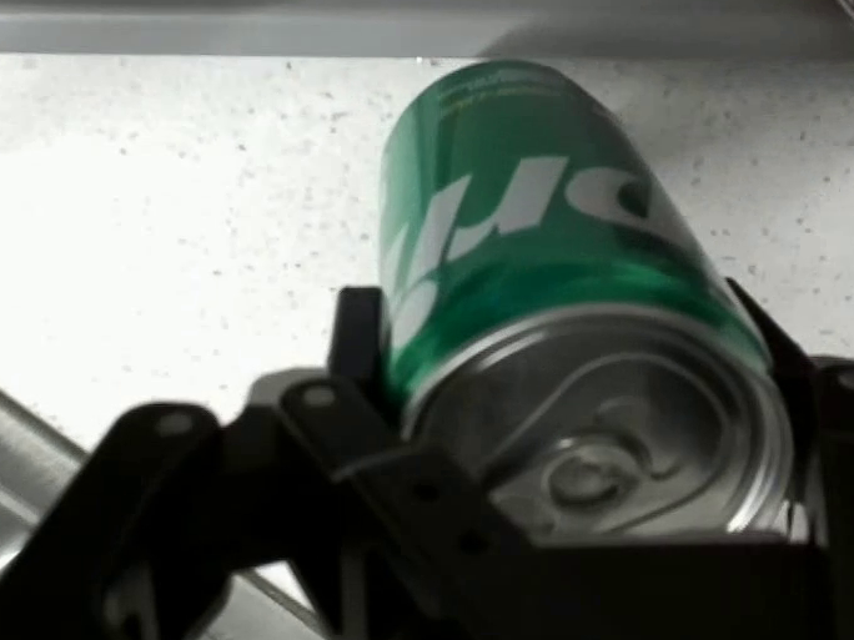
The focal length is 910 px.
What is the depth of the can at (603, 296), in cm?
13.8
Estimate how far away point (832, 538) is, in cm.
8.4
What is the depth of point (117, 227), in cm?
26.3
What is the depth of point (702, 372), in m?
0.128
